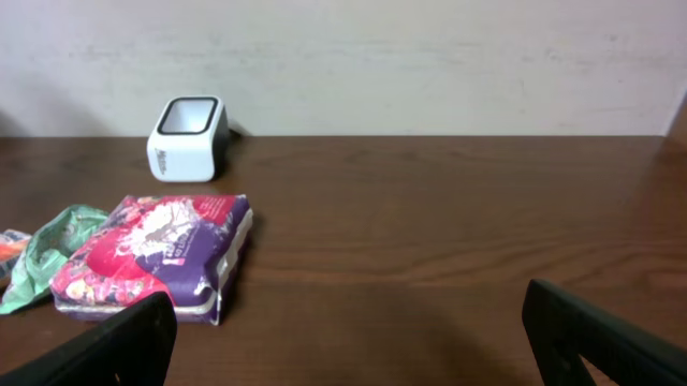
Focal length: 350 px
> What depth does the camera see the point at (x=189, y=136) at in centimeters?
approx. 45.1cm
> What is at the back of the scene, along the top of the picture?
It is a pale, plain wall.
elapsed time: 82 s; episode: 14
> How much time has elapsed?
82 seconds have elapsed.
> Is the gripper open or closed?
The gripper is open.
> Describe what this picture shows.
A gripper's two black fingers reach over a brown wooden surface with a pink and purple packet, some crinkled items and a small white object on its left side, in front of a pale wall.
